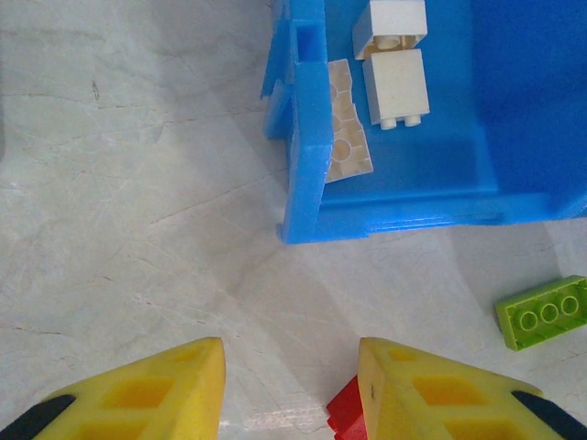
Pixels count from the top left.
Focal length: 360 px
In the wrist view, how should the gripper be shifted to sit in line with the red lego located at (344, 412)?
Answer: 3.2 cm right; 12.1 cm down
Along the approach vector, what's the offset from the TCP to the red lego located at (344, 412)?
Answer: 7.1 cm
